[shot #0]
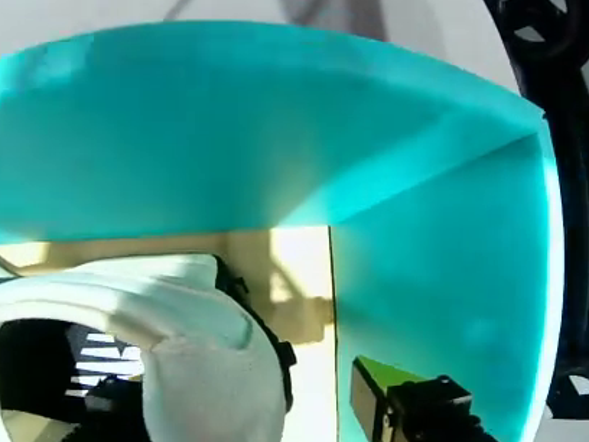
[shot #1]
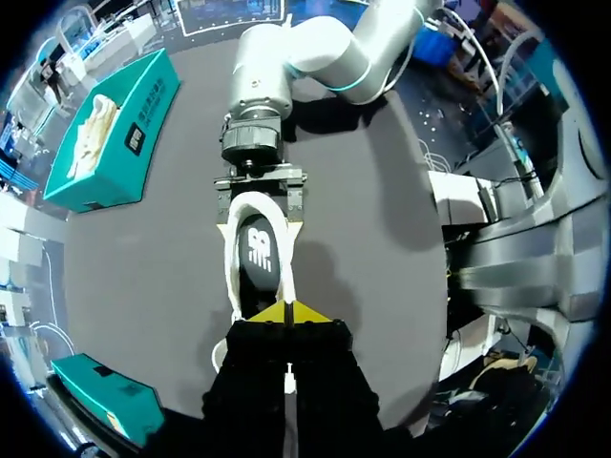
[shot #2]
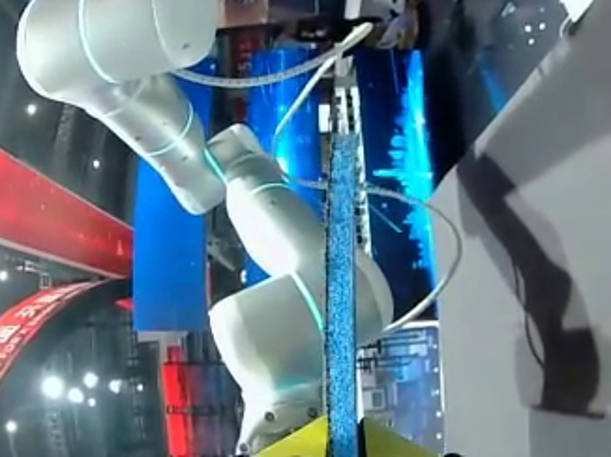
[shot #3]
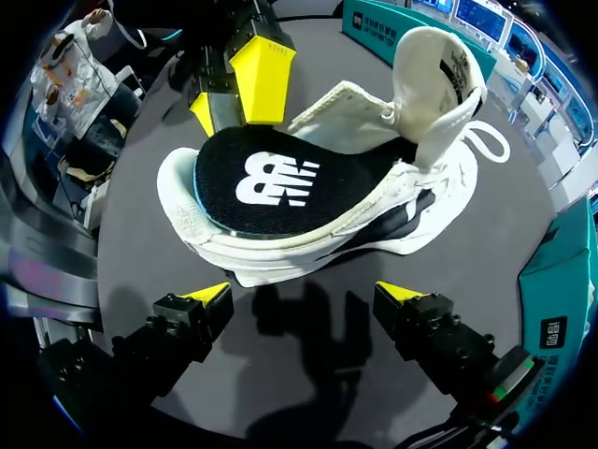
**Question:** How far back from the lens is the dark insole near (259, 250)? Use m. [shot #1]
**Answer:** ~0.272 m

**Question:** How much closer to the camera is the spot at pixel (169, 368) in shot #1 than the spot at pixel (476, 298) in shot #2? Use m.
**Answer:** 0.393 m

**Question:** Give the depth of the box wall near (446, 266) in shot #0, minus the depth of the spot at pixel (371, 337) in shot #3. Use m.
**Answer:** -0.057 m

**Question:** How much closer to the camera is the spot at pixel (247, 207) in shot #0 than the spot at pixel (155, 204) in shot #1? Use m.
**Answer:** 0.205 m

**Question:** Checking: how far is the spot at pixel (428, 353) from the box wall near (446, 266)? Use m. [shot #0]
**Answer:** ~0.035 m

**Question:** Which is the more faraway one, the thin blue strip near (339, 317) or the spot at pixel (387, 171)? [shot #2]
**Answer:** the spot at pixel (387, 171)

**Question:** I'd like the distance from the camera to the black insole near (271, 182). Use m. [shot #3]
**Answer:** ~0.099 m

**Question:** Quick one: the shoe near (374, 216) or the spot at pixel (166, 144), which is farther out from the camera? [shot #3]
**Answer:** the spot at pixel (166, 144)

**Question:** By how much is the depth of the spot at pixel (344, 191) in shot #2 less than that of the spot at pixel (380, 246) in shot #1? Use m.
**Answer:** 0.218 m

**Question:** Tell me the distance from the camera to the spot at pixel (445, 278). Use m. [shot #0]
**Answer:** ~0.091 m

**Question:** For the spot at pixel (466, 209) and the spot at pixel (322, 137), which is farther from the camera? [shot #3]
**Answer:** the spot at pixel (466, 209)

